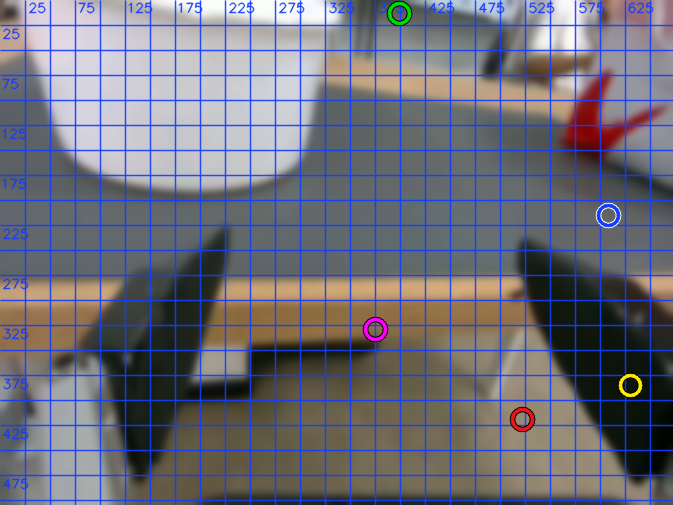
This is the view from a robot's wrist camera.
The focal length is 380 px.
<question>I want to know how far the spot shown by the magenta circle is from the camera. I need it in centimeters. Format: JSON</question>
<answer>{"answer_cm": 25.8}</answer>
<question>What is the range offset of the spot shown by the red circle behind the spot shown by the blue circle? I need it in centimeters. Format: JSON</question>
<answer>{"answer_cm": 89.1}</answer>
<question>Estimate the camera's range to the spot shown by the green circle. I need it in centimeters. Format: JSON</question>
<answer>{"answer_cm": 302.5}</answer>
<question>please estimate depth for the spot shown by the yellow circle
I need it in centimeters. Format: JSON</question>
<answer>{"answer_cm": 8.0}</answer>
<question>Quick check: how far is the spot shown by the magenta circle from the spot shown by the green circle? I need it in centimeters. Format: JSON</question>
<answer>{"answer_cm": 317.5}</answer>
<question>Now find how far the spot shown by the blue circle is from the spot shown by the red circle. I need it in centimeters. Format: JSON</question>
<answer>{"answer_cm": 106.2}</answer>
